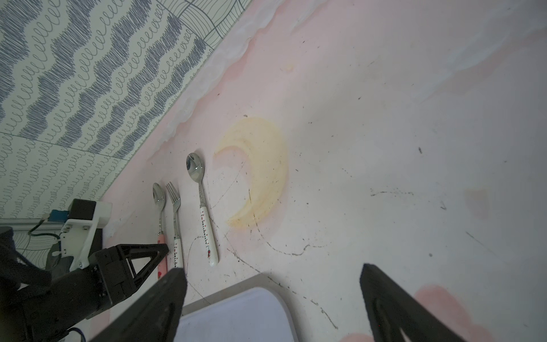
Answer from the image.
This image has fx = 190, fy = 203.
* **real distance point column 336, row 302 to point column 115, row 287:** 27.6 centimetres
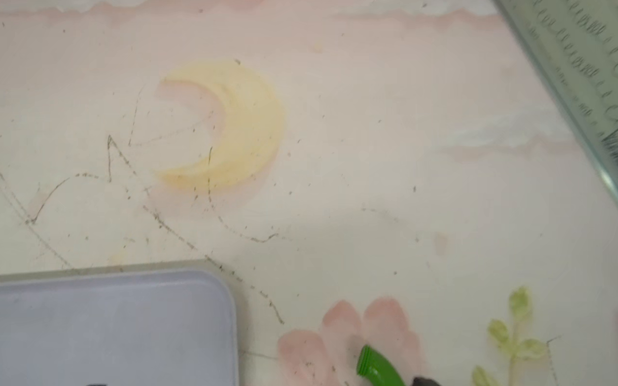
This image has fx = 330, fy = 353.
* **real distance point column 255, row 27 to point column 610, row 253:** 39.3 centimetres
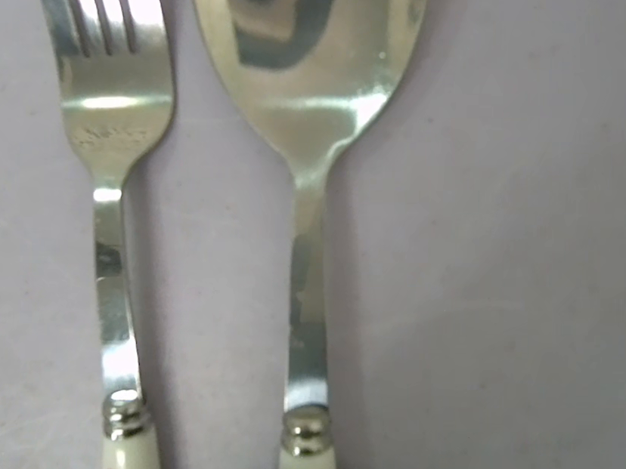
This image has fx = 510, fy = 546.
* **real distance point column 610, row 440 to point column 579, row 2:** 6.9 centimetres
